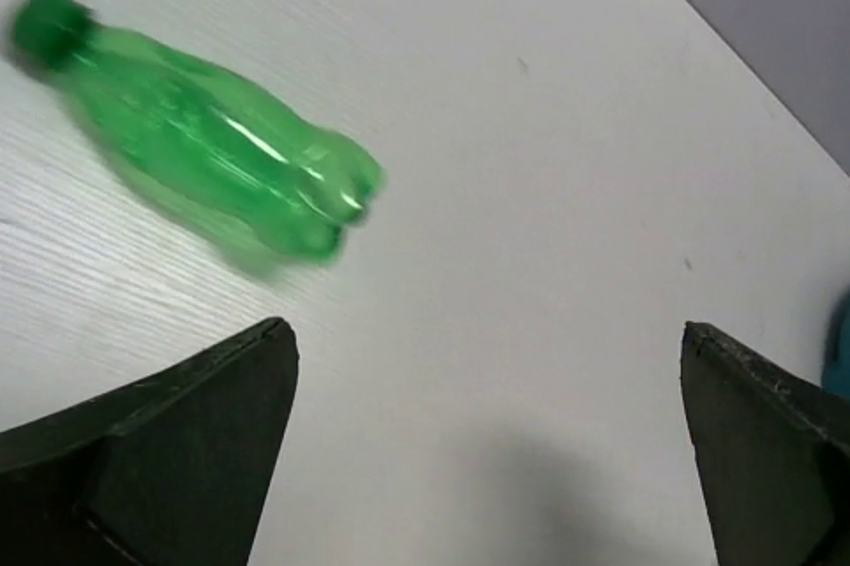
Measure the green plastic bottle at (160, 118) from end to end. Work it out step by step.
Physical span ≈ 15.5 cm
Opposite edges: (10, 32), (346, 226)
Span in the image = √((346 - 10)² + (226 - 32)²) = 388 px
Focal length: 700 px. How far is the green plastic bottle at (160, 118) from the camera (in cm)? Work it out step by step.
Distance from the camera = focal length · physical span / span in the image = 700 · 15.5 / 388 = 28.0 cm
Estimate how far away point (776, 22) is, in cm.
58.6
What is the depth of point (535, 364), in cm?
44.0
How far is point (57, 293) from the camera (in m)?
0.29
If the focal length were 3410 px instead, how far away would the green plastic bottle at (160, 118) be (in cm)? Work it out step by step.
Distance from the camera = focal length · physical span / span in the image = 3410 · 15.5 / 388 = 136.2 cm
